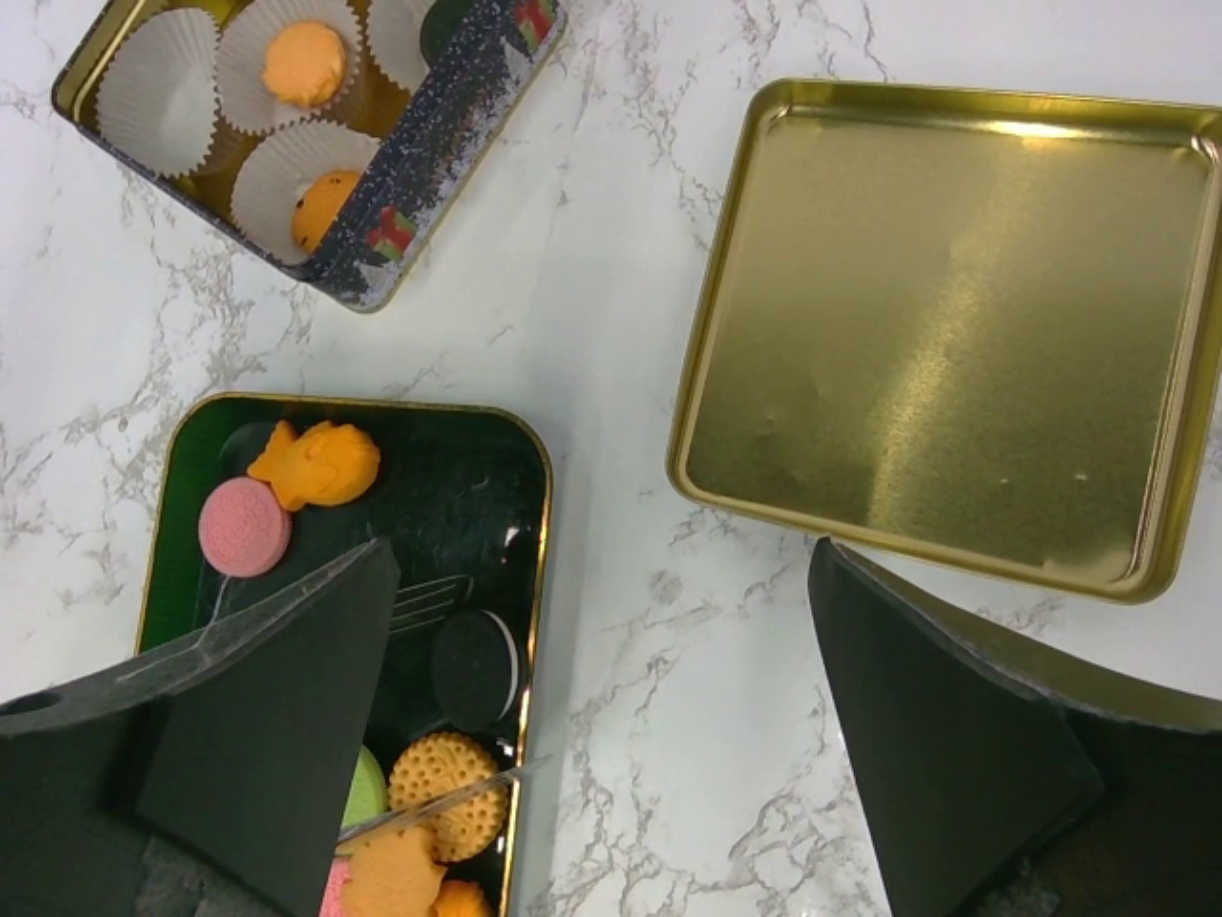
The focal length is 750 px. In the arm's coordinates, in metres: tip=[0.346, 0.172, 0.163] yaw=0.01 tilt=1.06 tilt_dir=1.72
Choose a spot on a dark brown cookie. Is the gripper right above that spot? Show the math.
Dark brown cookie: at (474, 669)
Where the gripper would land: (694, 576)
Gap right in the picture ≈ -0.081 m
Gap up in the picture ≈ -0.034 m
Picture right, in the arm's axes = (cos(yaw), sin(yaw)) = (cos(0.01), sin(0.01)) = (1.000, 0.010)
Picture up, in the arm's axes = (-sin(yaw), cos(yaw)) = (-0.010, 1.000)
Move = gap right * picture right + gap up * picture up = -0.081 * (1.000, 0.010) + (-0.034) * (-0.010, 1.000) = (-0.081, -0.035) m
Goal = tip + move = (0.346, 0.172) + (-0.081, -0.035) = (0.265, 0.137) m
Length of the move = sqrt((-0.081)^2 + (-0.035)^2) = 0.088 m
Lined up (within 0.02 m)? 0.088 >= 0.02, so no
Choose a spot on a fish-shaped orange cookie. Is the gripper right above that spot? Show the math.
Fish-shaped orange cookie: at (316, 465)
Where the gripper would land: (694, 576)
Gap right in the picture ≈ -0.156 m
Gap up in the picture ≈ 0.048 m
Picture right, in the arm's axes = (cos(yaw), sin(yaw)) = (cos(0.01), sin(0.01)) = (1.000, 0.010)
Picture up, in the arm's axes = (-sin(yaw), cos(yaw)) = (-0.010, 1.000)
Move = gap right * picture right + gap up * picture up = -0.156 * (1.000, 0.010) + 0.048 * (-0.010, 1.000) = (-0.156, 0.046) m
Goal = tip + move = (0.346, 0.172) + (-0.156, 0.046) = (0.190, 0.218) m
Length of the move = sqrt((-0.156)^2 + 0.046^2) = 0.163 m
Lined up (within 0.02 m)? 0.163 >= 0.02, so no
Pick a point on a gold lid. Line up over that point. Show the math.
Gold lid: at (955, 325)
Where the gripper would land: (694, 576)
Gap right in the picture ≈ 0.102 m
Gap up in the picture ≈ 0.090 m
Picture right, in the arm's axes = (cos(yaw), sin(yaw)) = (cos(0.01), sin(0.01)) = (1.000, 0.010)
Picture up, in the arm's axes = (-sin(yaw), cos(yaw)) = (-0.010, 1.000)
Move = gap right * picture right + gap up * picture up = 0.102 * (1.000, 0.010) + 0.090 * (-0.010, 1.000) = (0.101, 0.091) m
Goal = tip + move = (0.346, 0.172) + (0.101, 0.091) = (0.447, 0.263) m
Length of the move = sqrt(0.101^2 + 0.091^2) = 0.136 m
Lined up before the move (within 0.02 m)? 0.136 >= 0.02, so no
